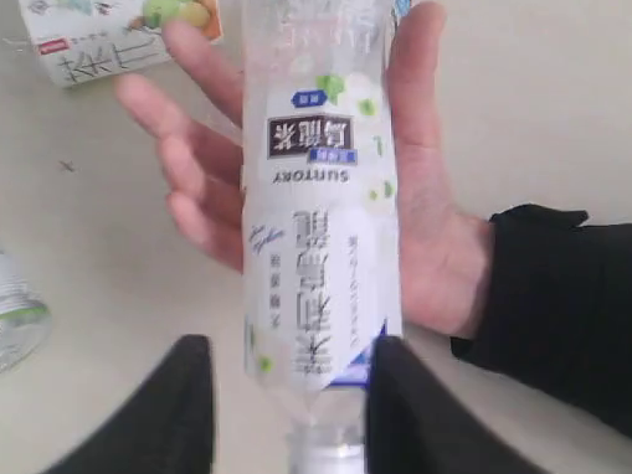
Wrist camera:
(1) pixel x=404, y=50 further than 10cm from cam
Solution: Yes.
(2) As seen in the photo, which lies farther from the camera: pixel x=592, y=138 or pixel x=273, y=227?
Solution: Probably pixel x=592, y=138.
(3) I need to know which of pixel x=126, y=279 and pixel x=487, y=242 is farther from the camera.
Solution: My answer is pixel x=126, y=279.
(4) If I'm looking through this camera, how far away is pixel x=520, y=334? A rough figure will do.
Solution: Maybe 31cm.
